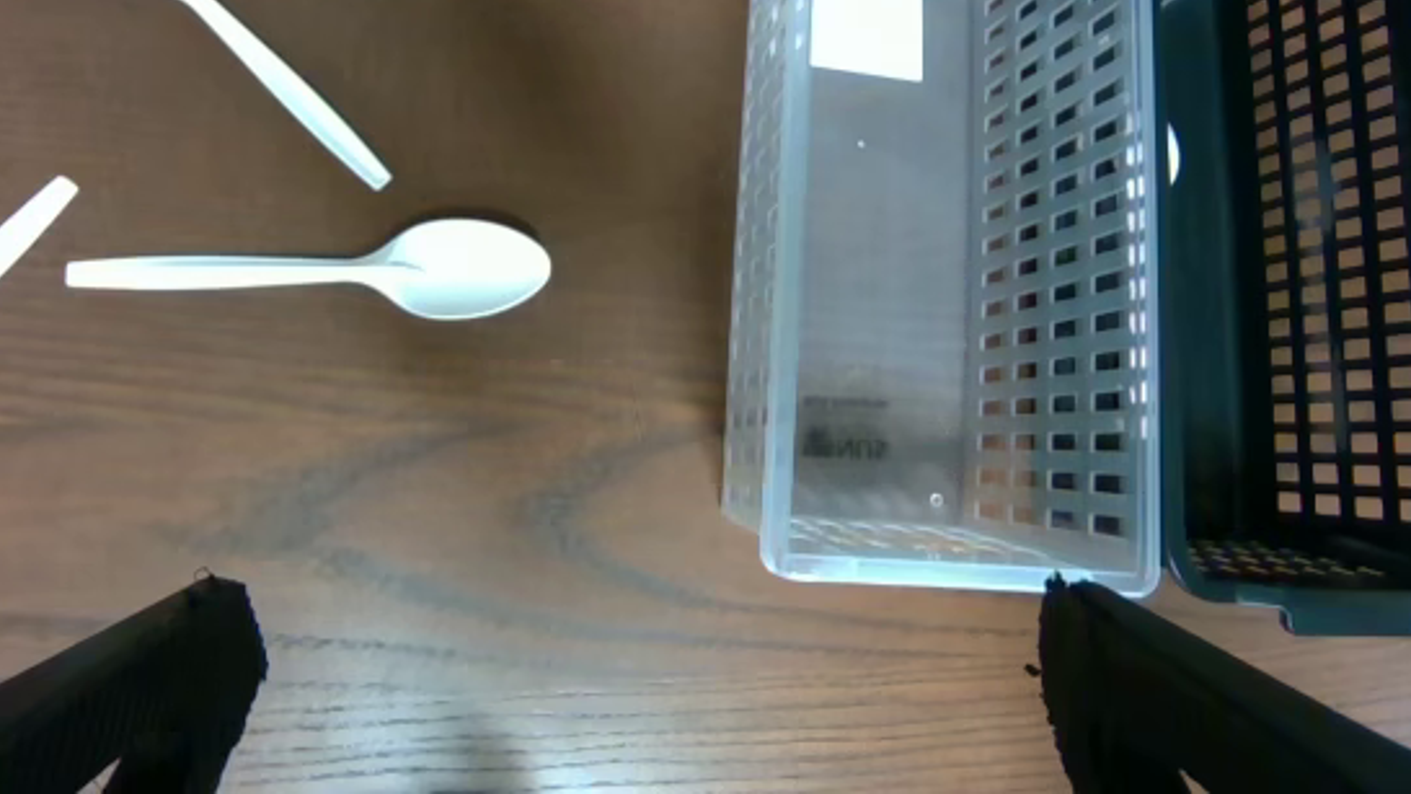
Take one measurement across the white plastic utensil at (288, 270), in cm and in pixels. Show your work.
Real size: about 16.8 cm
Endpoints: (68, 270), (549, 270)
Apparent size = 549 - 68 = 481 px
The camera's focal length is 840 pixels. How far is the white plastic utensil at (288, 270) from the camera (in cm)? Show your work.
Distance = focal length * real size / apparent size = 840 * 16.8 / 481 = 29.3 cm
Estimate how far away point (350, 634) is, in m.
0.29
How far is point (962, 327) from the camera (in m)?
0.35
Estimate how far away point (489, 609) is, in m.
0.30
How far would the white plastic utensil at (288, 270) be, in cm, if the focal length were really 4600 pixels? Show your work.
Distance = focal length * real size / apparent size = 4600 * 16.8 / 481 = 160.7 cm
